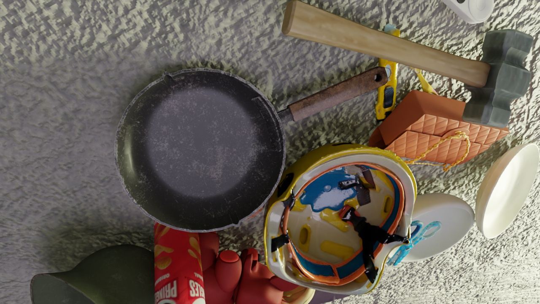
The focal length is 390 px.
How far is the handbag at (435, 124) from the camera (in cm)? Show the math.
Edges: (369, 145), (508, 132)
Actual size ≈ 20.7 cm
Apparent size = √((508 - 369)² + (145 - 132)²) = 140 px
Distance from the camera = focal length × actual size / apparent size = 390 × 20.7 / 140 = 57.7 cm
